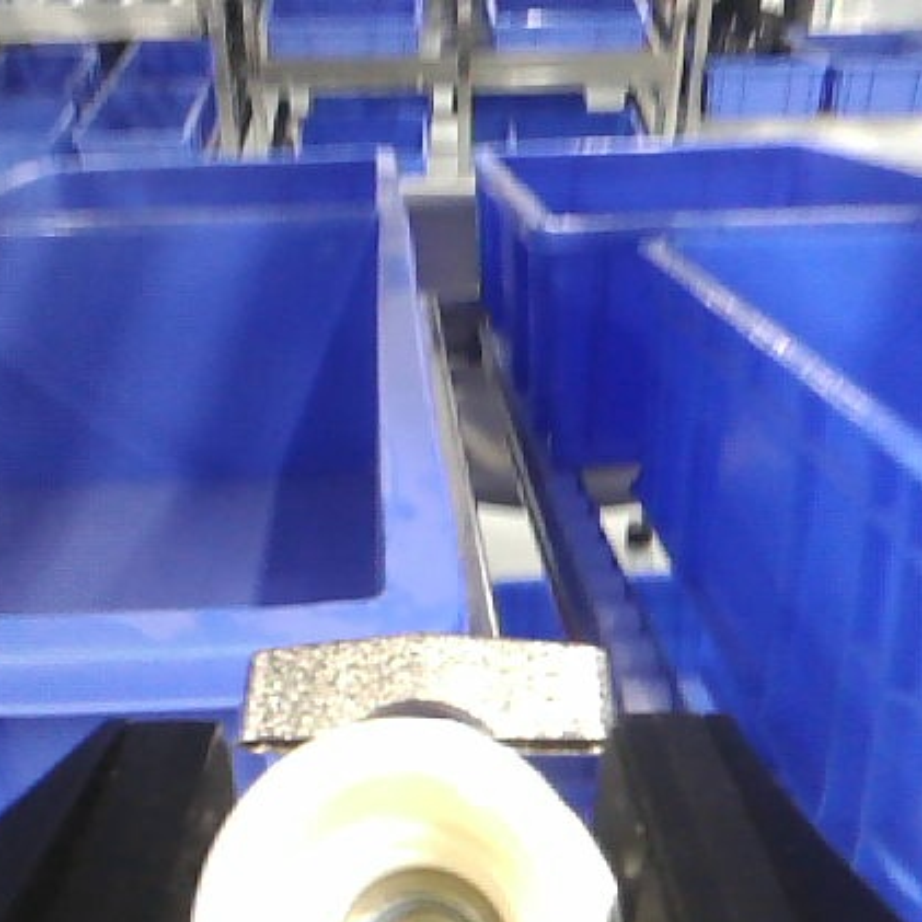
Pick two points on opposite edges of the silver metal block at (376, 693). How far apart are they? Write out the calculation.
True size ≈ 3.6 cm
Edge pixels: (246, 693), (609, 693)
Apparent size = 609 − 246 = 363 px
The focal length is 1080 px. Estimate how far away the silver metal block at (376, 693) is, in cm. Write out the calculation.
Distance from the camera = focal length × true size / apparent size = 1080 × 3.6 / 363 = 10.7 cm
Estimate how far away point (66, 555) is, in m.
0.62
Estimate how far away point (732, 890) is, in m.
0.08
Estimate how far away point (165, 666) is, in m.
0.22
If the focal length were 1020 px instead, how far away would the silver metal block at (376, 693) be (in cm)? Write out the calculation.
Distance from the camera = focal length × true size / apparent size = 1020 × 3.6 / 363 = 10.1 cm
